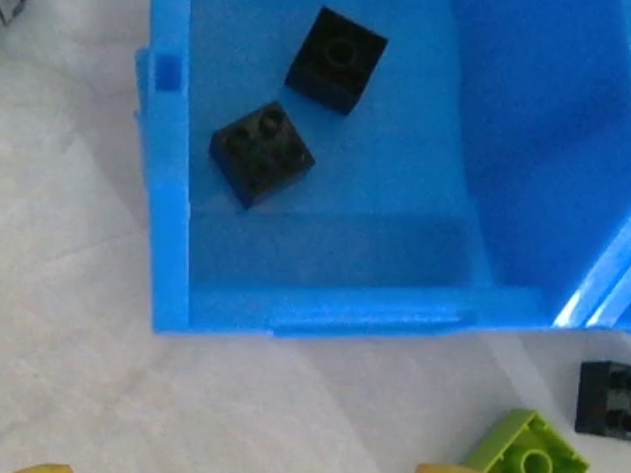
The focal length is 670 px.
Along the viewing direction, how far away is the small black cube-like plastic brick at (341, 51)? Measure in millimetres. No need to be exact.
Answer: 287 millimetres
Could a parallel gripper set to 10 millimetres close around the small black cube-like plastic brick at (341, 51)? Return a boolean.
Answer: false
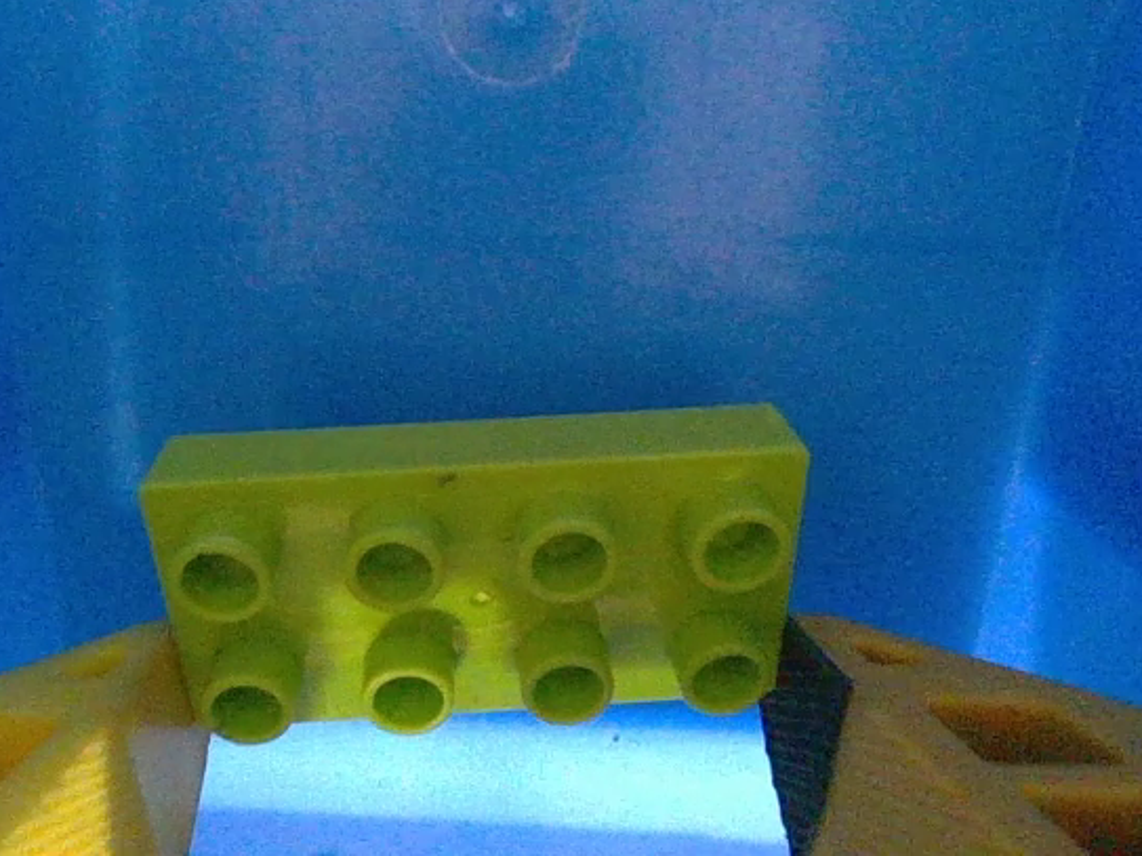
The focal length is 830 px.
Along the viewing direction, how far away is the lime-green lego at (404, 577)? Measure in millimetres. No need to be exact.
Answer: 82 millimetres
